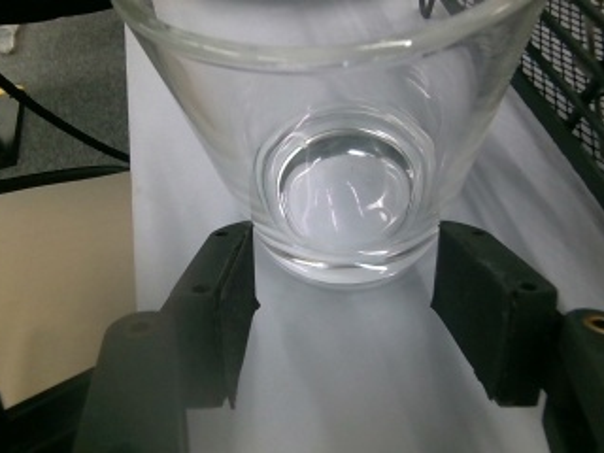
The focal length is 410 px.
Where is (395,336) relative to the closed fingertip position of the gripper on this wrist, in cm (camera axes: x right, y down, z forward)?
(1.5, 2.5, 0.2)

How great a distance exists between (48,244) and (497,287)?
242mm

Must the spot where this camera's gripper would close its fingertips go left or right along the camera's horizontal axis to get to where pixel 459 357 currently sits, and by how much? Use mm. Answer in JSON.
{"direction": "right", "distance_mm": 31}

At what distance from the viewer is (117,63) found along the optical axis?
128.7 centimetres

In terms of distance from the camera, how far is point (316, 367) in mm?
113

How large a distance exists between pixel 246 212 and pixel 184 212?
0.036 metres

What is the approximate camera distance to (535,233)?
124mm

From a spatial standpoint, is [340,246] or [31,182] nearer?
[340,246]

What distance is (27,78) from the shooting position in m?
1.311

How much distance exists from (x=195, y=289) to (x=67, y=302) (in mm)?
186

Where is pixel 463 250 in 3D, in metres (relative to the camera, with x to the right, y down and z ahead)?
(0.032, 0.005, 0.082)

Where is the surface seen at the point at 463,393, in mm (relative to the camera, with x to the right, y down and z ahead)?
(42, 43, 105)

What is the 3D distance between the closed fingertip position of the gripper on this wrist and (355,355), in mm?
30

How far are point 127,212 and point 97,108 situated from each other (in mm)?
1118

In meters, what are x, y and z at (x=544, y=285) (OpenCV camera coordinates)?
(0.040, 0.010, 0.066)

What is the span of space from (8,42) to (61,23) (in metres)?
0.179

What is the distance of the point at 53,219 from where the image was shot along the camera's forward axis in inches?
9.67

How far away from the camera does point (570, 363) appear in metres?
0.060

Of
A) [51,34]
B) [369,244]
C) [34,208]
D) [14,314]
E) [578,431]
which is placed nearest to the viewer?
[578,431]

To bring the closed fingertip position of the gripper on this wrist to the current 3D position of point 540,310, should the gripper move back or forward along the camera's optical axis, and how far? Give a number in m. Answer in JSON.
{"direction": "back", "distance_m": 0.047}

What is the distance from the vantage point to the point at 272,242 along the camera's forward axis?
0.112 meters

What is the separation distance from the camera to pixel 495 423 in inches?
3.96

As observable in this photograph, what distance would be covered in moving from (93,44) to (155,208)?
4.883 feet

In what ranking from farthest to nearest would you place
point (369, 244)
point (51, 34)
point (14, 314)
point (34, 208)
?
point (51, 34), point (34, 208), point (14, 314), point (369, 244)

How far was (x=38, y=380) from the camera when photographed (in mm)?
216

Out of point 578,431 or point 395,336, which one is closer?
point 578,431

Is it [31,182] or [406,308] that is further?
[31,182]
